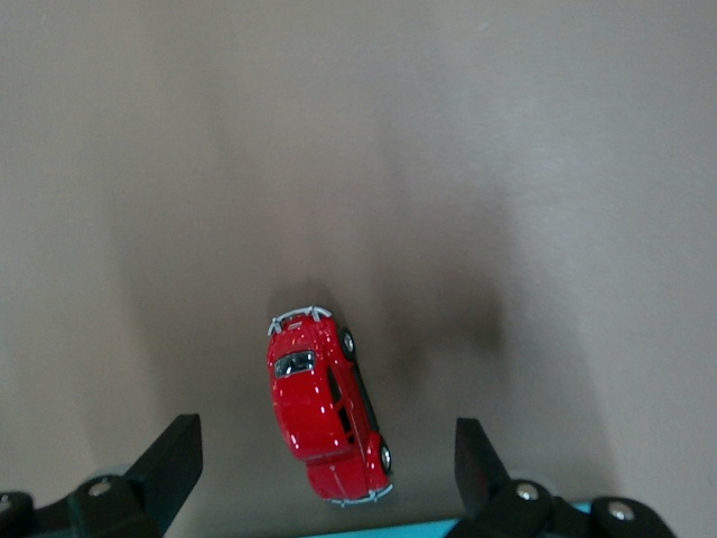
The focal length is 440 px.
what depth is the glossy red beetle toy at
[centimeters]
It may not be in the frame, in which case answer "NOT_FOUND". -> 20.8 centimeters, roughly.
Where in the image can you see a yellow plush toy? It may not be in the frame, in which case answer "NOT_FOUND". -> NOT_FOUND
